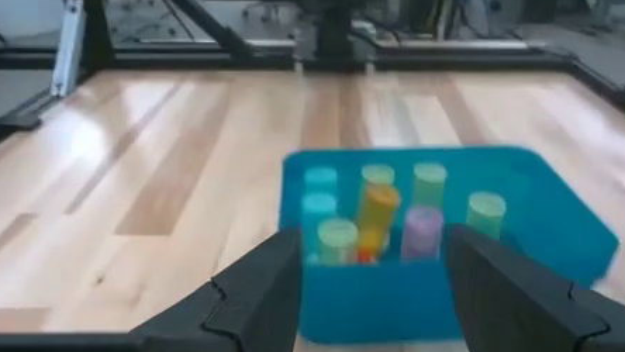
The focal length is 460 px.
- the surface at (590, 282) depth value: 0.232 m
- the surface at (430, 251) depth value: 0.297 m
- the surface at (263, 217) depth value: 0.378 m
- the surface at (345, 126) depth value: 0.531 m
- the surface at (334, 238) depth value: 0.254 m
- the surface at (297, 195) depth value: 0.297 m
